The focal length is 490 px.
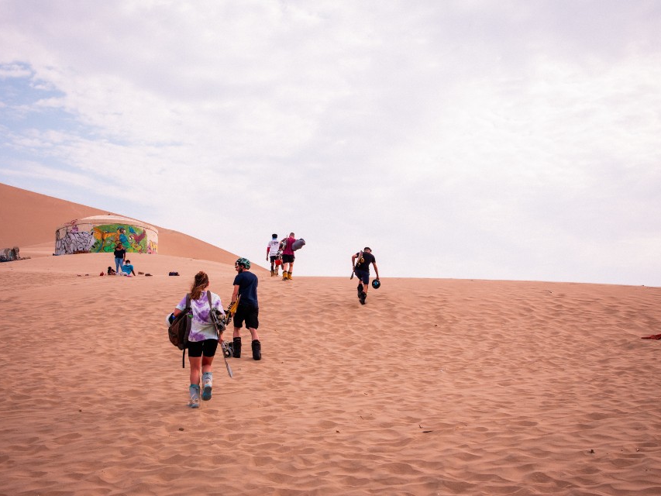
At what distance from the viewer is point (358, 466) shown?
4.71 metres

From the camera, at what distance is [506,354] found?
412 inches

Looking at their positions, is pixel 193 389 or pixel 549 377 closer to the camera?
pixel 193 389

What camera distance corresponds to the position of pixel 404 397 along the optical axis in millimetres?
7375

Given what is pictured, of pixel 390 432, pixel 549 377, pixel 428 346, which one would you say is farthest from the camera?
pixel 428 346

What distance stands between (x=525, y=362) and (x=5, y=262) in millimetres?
32618

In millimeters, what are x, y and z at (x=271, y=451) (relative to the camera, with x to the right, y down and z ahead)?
(-624, 2152, 5134)

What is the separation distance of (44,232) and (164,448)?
73342 mm

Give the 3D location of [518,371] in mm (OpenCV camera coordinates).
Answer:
(3525, 2329, 9248)

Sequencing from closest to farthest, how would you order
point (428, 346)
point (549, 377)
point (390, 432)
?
point (390, 432) → point (549, 377) → point (428, 346)

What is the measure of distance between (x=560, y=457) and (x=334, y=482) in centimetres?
224

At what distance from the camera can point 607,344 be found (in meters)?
10.9

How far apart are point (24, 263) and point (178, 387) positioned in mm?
27349

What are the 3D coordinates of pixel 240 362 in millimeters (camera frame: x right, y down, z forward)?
(-1807, 2297, 9733)

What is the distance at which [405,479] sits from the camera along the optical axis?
4.41 metres

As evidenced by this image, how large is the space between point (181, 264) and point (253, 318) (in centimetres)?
2359

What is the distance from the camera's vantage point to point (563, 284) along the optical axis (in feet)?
58.5

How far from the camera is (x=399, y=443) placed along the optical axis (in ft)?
17.5

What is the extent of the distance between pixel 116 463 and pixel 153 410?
1.80 m

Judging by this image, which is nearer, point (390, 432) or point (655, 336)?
point (390, 432)

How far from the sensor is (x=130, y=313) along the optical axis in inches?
536

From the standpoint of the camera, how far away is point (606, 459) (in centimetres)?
469

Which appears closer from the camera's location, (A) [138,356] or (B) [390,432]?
(B) [390,432]
